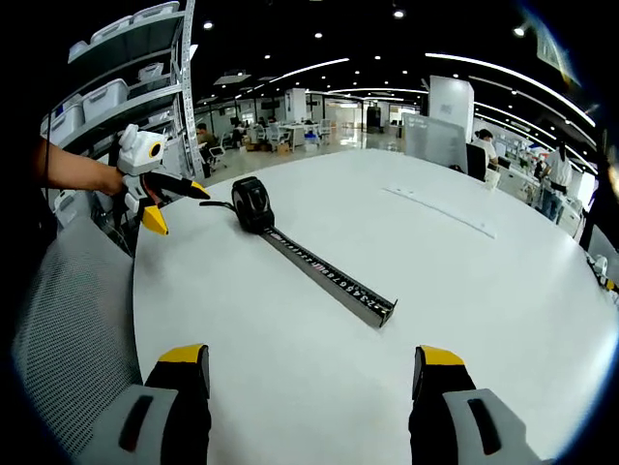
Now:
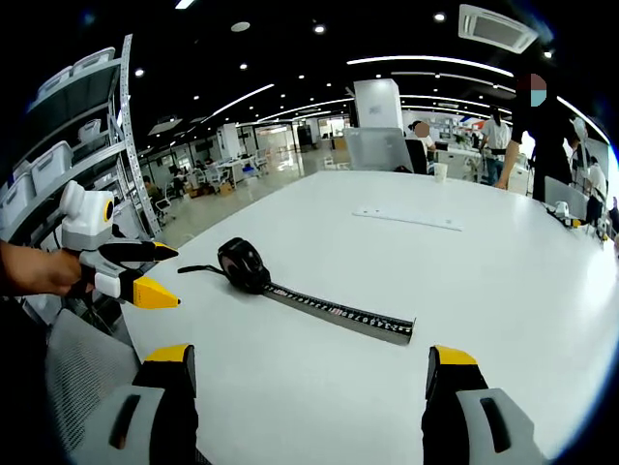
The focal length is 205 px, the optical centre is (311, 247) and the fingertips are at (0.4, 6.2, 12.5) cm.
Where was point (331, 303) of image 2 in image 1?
[317, 258]
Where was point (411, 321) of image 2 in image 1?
[392, 302]
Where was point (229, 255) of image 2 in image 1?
[239, 189]
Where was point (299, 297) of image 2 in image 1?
[290, 245]
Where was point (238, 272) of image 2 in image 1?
[242, 208]
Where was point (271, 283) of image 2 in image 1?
[273, 227]
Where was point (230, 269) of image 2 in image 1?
[238, 205]
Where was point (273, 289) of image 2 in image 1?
[271, 232]
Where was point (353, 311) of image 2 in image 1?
[335, 271]
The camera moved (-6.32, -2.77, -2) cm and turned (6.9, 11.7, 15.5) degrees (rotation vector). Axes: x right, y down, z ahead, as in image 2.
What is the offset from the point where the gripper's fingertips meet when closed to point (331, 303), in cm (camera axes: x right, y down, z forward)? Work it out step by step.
Match in image 1: (317, 258)
Lens distortion: small
Corrected for the turn = (317, 258) rotated by (-6.9, -11.7, -15.5) degrees = (281, 287)
Parallax in x = 281 - 331 = -50 px
Pixels from centre = 281 - 311 = -30 px
Depth = (focal length * move right - pixels from centre * move ahead) / parallax = (205 * (-6.32) - (-30) * (-2)) / (-50) = (-1295.6 - 60) / (-50) = -1355.6 / (-50) = 27.1 cm
Right of the camera ~ 2.7 cm
Down from the camera ~ 7.6 cm
From the fingertips = (right, down, depth) - fingertips = (2.7, 7.6, 27.1) - (0.4, 6.2, 12.5) = (2.3, 1.4, 14.6) cm
Would closing now pinch that exact spot? no
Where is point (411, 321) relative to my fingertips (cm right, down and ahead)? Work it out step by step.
Match in image 1: (392, 302)
Lens distortion: too large to triangulate
Depth ~ 22.7 cm
Right of the camera ~ 12.7 cm
Down from the camera ~ 9.3 cm
From the fingertips = (right, down, depth) - fingertips = (12.7, 9.3, 22.7) - (0.4, 6.2, 12.5) = (12.3, 3.1, 10.2) cm
Would closing now pinch that exact spot? no
